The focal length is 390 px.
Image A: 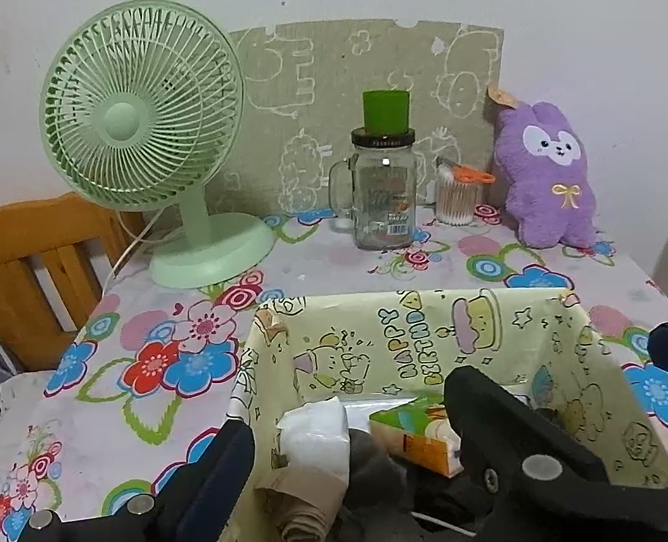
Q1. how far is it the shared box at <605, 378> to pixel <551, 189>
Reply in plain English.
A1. Close to 336 millimetres.

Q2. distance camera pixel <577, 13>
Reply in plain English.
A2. It's about 404 millimetres away.

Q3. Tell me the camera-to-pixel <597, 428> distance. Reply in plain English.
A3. The camera is 157 millimetres from pixel <597, 428>.

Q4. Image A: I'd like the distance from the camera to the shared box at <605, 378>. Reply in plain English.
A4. The camera is 158 millimetres from the shared box at <605, 378>.

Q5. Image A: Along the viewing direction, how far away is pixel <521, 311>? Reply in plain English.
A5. Roughly 216 millimetres from the viewpoint.

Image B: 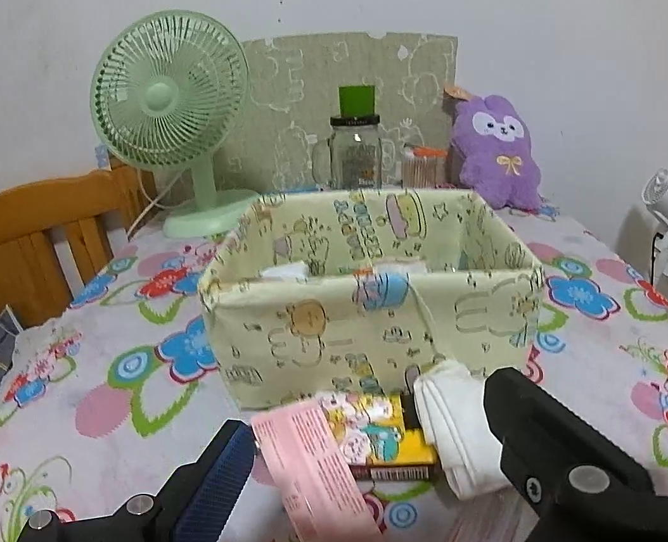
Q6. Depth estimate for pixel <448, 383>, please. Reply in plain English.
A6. The camera is 183 millimetres from pixel <448, 383>.

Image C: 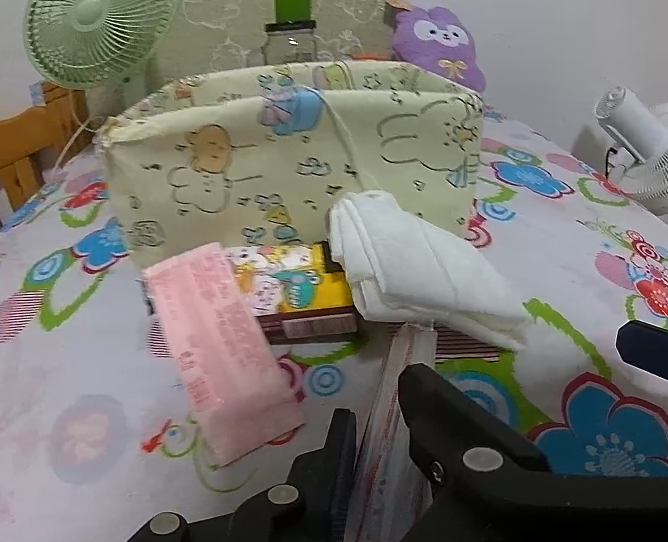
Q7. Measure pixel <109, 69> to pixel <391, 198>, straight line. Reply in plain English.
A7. The distance is about 428 millimetres.

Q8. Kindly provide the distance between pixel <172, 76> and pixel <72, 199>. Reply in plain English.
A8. It's about 330 millimetres.

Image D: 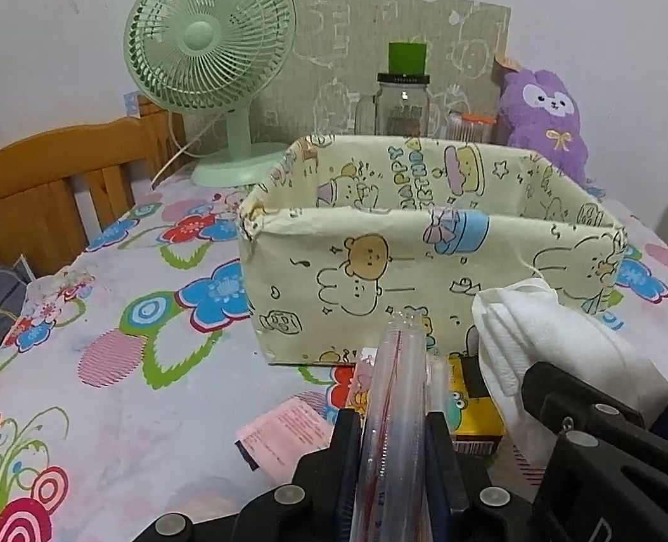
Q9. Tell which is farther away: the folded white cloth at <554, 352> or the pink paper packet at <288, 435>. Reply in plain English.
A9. The pink paper packet, it's more distant.

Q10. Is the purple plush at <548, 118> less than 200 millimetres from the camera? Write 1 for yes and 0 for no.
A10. 0

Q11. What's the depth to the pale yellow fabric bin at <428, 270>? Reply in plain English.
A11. I'd estimate 174 millimetres.

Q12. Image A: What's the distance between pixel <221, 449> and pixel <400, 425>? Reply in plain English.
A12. They're about 127 millimetres apart.

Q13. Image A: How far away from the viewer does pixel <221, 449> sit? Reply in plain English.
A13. Looks like 93 millimetres.

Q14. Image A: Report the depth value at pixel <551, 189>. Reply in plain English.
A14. Roughly 424 millimetres.

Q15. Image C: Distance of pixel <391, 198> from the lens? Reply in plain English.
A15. I'd say 178 millimetres.

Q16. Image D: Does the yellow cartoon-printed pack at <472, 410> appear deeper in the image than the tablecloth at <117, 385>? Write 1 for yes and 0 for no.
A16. 0

